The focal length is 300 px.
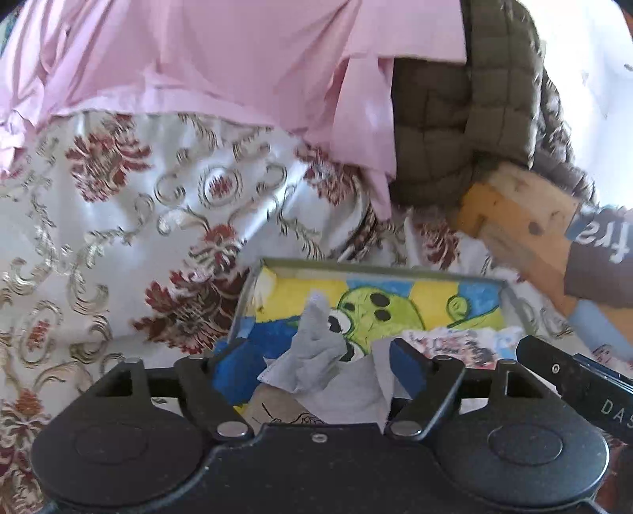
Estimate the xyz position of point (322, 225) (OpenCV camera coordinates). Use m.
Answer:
(0.003, -0.069, 0.432)

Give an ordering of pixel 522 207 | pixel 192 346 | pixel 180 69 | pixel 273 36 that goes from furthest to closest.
pixel 273 36 > pixel 180 69 > pixel 522 207 > pixel 192 346

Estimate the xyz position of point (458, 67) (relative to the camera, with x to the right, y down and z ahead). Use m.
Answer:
(0.278, -0.412, 0.440)

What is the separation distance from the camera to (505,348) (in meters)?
0.245

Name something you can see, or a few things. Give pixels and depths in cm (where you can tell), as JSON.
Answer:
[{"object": "shallow tray", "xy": [253, 289], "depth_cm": 33.8}, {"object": "crumpled grey cloth", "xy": [317, 347]}, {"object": "floral bedspread", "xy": [118, 245], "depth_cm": 28.9}]

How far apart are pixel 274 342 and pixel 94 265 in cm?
22.7

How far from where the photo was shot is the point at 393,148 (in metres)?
0.533

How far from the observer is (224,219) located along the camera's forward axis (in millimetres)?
351

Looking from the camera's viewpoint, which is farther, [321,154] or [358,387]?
[321,154]

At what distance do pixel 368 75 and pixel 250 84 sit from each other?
1.025ft

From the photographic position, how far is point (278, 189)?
0.390 meters

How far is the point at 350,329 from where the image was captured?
33.1 cm

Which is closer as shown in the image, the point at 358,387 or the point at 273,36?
the point at 358,387

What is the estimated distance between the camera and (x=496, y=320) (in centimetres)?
34.6

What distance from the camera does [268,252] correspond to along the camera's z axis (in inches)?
14.93

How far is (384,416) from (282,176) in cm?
33.5

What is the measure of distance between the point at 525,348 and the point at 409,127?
0.528 m

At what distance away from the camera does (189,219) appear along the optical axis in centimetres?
34.2
